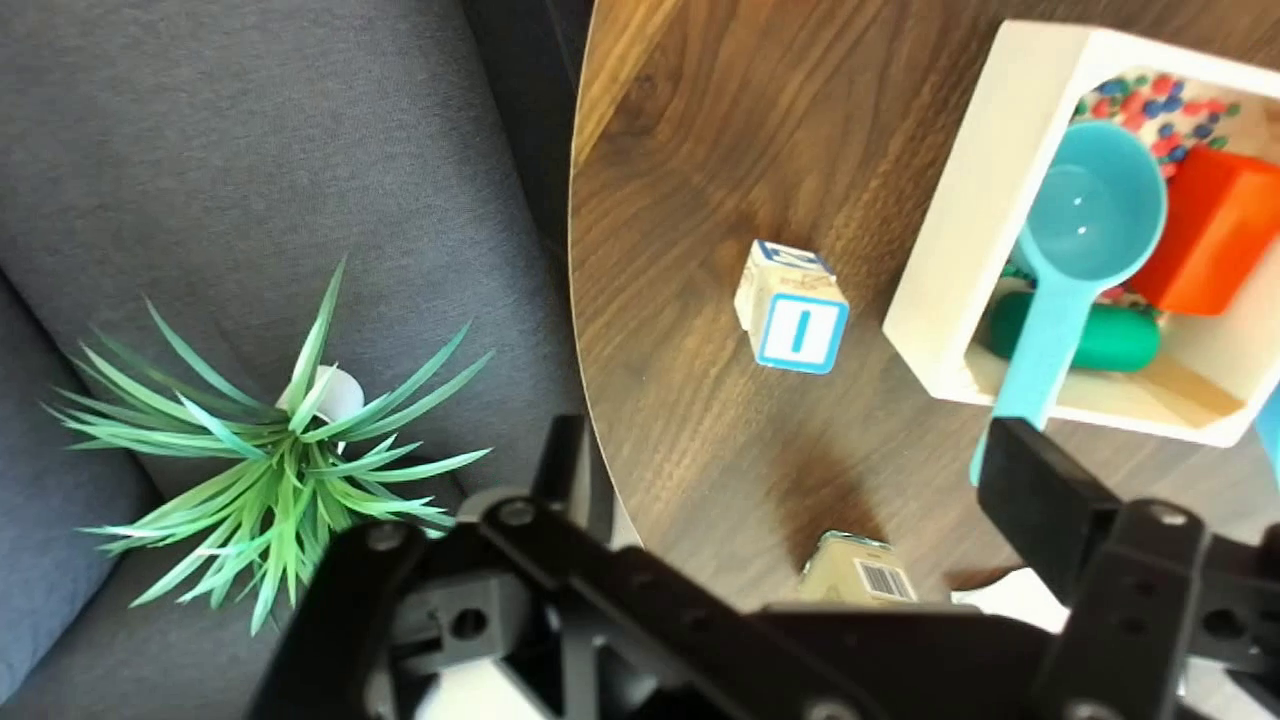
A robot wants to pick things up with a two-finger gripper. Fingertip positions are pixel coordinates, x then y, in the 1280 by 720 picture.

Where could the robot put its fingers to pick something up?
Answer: [[722, 345], [862, 266]]

